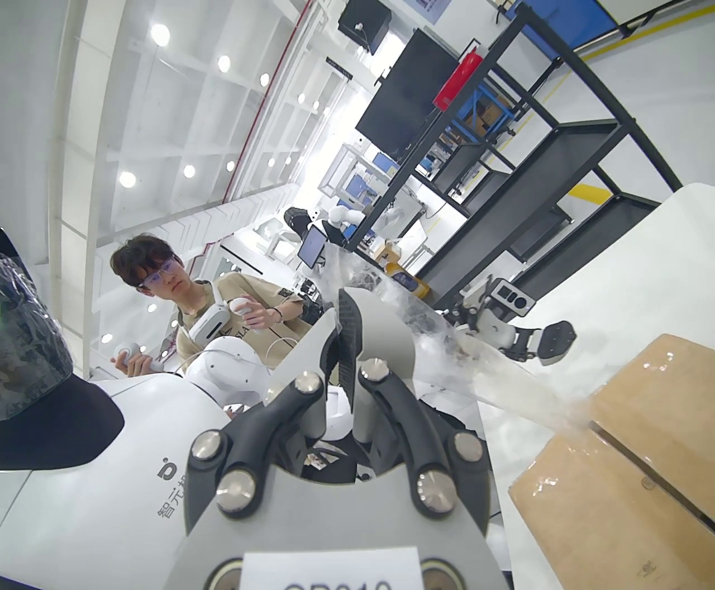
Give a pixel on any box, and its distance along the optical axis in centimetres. (625, 474), 21 cm
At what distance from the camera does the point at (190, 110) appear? I'd estimate 350 cm.
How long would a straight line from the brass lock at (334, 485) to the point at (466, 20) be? I can't see the brass lock here.
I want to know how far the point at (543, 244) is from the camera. Maybe 142 cm.
